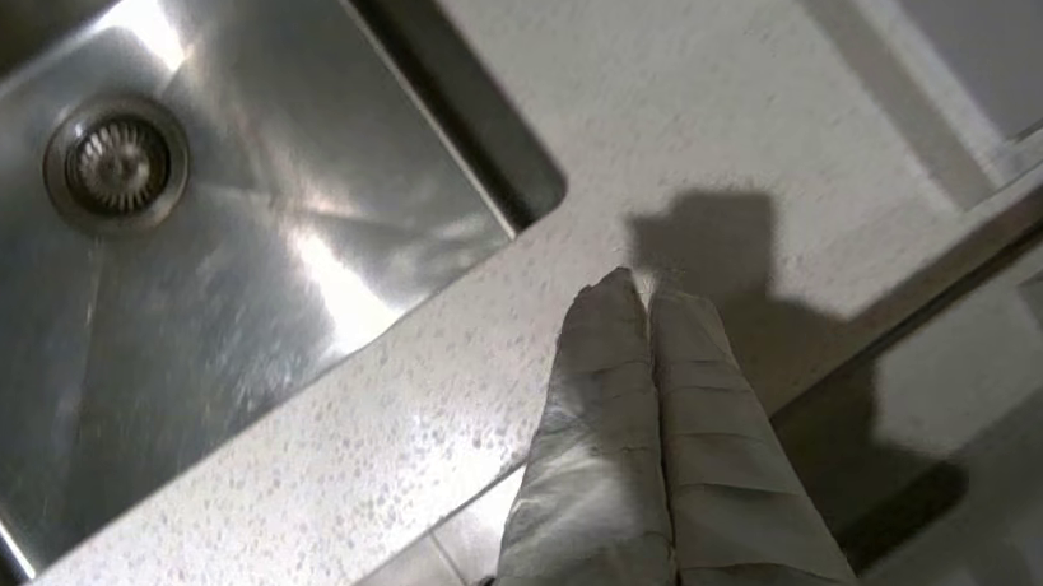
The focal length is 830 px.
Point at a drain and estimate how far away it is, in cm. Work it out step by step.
Location: (117, 148)
Edges: (43, 171), (188, 157)
Span in the image = sqrt((188 - 43)**2 + (171 - 157)**2) = 146 px
True span ~ 11.6 cm
Distance from the camera = focal length * true span / span in the image = 830 * 11.6 / 146 = 65.9 cm
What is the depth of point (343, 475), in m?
0.42
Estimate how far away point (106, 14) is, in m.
0.64
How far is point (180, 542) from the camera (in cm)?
41.7
